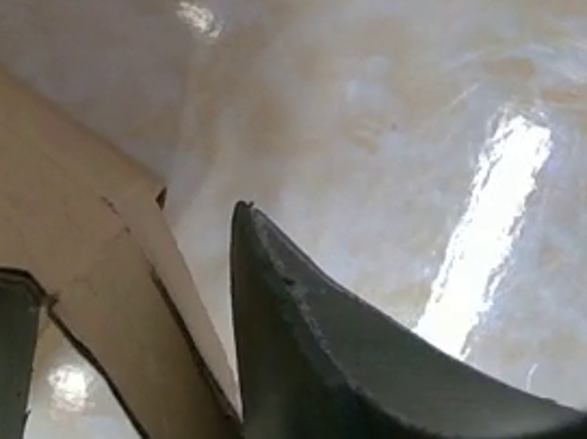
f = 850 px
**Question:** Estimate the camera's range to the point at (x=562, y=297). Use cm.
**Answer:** 25.9cm

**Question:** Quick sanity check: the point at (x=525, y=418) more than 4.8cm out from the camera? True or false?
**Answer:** true

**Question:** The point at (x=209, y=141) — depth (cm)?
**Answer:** 25.4cm

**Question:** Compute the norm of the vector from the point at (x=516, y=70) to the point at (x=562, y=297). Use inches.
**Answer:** 2.6in

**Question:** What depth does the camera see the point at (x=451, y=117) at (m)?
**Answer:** 0.250m

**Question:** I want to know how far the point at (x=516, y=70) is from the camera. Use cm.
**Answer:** 24.7cm

